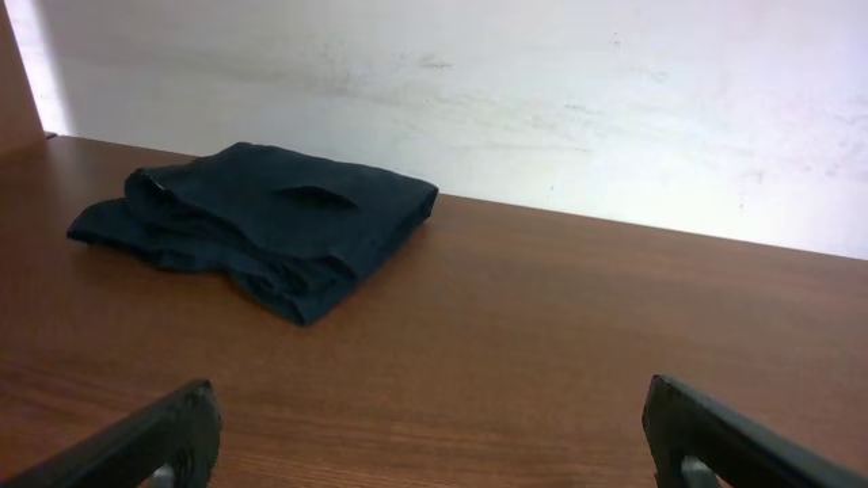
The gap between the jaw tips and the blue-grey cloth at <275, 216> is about 374 mm.
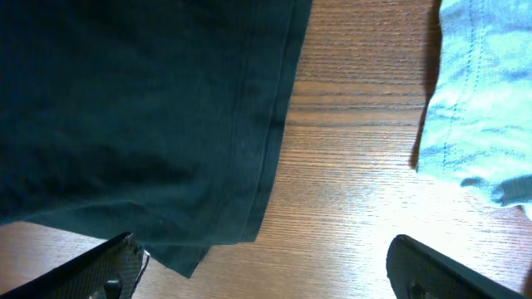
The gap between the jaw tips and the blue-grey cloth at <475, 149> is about 151 mm.
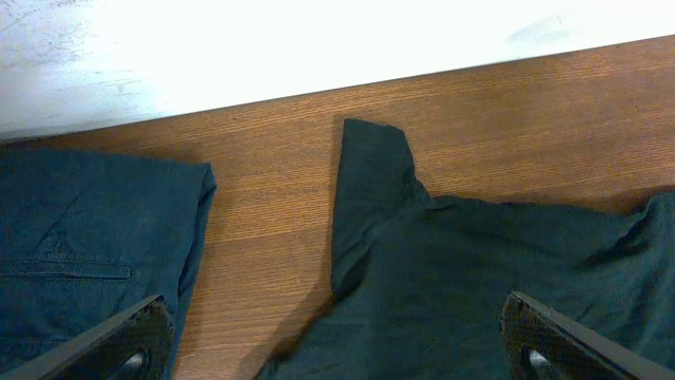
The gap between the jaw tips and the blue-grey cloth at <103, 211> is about 310 mm.
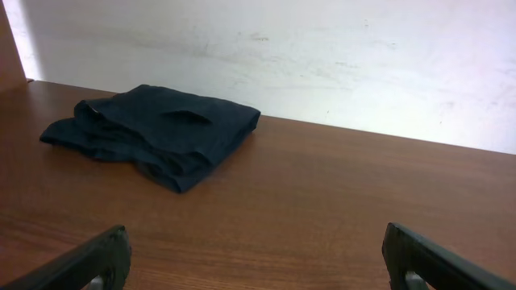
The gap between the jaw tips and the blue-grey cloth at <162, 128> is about 375 mm.
